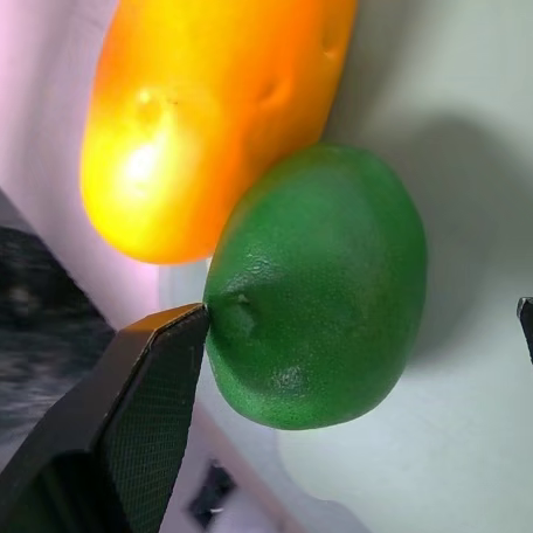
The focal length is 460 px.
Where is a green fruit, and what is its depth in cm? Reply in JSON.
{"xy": [316, 289], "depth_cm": 9.4}
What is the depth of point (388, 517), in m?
0.143
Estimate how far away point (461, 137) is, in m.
0.125
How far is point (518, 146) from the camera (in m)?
0.118
